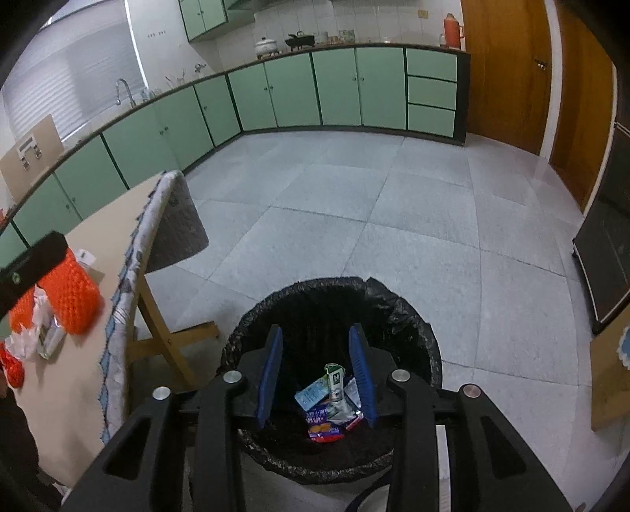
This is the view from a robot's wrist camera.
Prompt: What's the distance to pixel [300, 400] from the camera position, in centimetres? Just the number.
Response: 49.5

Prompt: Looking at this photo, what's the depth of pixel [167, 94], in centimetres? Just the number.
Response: 129.1

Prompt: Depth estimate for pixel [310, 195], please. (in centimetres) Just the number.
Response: 119.7

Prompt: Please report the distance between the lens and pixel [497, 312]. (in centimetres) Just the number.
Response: 62.5

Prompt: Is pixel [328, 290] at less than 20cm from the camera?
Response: No

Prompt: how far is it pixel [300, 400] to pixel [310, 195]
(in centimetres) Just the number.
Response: 97.5

